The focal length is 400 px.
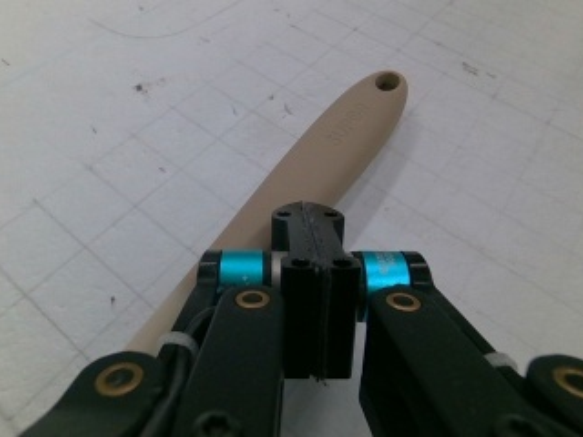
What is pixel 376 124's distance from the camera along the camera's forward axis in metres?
0.128

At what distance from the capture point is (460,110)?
0.554 ft

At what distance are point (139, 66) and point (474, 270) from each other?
0.148m

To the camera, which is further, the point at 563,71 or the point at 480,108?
the point at 563,71

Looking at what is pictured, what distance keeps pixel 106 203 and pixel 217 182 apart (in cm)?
3.6

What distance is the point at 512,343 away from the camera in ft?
0.378

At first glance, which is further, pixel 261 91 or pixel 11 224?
pixel 261 91

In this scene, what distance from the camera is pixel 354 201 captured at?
13.6 centimetres

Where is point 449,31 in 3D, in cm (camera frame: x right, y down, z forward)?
(7.8, -9.3, 20.1)

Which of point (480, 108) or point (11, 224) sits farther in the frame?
point (480, 108)

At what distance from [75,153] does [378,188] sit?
0.346 feet

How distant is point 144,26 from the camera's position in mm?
176

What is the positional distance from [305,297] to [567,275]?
0.103m

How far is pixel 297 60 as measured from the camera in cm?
17.4

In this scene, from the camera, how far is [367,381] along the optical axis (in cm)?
6.9

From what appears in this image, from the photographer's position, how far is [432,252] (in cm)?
12.8

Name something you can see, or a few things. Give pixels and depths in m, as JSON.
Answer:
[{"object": "handle", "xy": [308, 164], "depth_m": 0.112}]

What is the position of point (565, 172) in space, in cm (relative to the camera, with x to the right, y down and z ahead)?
(10.4, -1.8, 15.6)
